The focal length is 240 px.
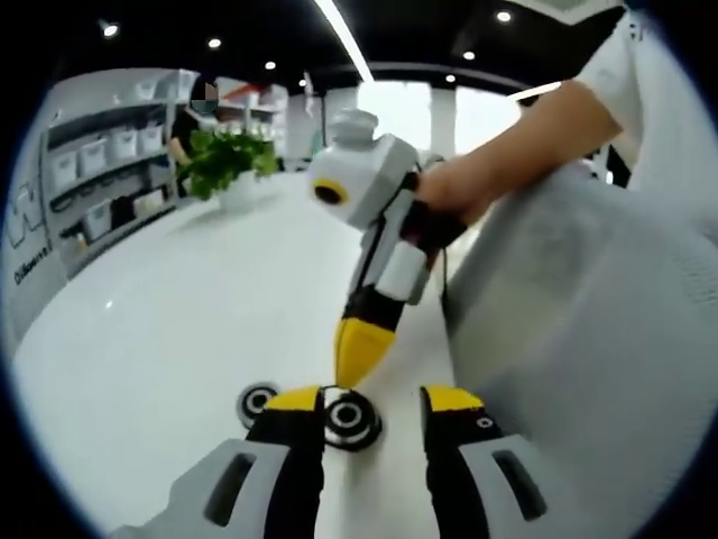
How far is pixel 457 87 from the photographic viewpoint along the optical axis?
357.5 centimetres

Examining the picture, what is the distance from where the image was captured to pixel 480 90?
3.483 metres

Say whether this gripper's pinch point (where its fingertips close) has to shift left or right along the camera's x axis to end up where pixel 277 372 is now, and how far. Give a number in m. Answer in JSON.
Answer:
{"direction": "left", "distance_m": 0.083}

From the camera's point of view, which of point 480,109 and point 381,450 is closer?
point 381,450

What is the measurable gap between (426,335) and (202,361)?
23.3 cm

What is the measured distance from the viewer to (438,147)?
4.329 meters

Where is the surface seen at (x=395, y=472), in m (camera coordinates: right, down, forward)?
(0.018, 0.128, 0.117)

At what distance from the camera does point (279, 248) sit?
0.417 meters

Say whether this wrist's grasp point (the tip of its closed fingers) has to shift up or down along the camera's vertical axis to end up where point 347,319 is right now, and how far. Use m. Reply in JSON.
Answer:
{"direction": "up", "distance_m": 0.031}

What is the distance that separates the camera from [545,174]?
0.171 m

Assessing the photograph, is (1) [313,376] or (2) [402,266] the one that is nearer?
(2) [402,266]

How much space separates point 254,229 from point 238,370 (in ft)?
1.375

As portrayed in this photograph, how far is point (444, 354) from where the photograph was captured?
0.679 ft

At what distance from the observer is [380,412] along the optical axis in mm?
159

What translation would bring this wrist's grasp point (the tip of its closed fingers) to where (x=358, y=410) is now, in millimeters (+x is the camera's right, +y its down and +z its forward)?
(-9, 31, 27)

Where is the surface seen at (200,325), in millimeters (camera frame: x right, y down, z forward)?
(-203, 59, 235)

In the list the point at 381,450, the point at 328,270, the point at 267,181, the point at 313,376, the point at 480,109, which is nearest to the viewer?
the point at 381,450

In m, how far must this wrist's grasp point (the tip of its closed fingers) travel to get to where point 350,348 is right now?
0.031

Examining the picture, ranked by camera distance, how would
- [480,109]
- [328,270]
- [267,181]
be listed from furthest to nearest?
1. [480,109]
2. [267,181]
3. [328,270]

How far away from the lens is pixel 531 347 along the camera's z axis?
0.505 feet

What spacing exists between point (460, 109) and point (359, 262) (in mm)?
5403

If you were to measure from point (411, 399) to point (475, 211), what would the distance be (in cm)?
16.7

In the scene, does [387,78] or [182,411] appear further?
[387,78]

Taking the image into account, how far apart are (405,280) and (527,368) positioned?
0.126 m

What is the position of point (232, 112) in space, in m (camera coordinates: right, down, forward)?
(-1.897, -2.305, 2.387)

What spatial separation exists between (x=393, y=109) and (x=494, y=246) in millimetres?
5174

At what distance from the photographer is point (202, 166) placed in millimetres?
552
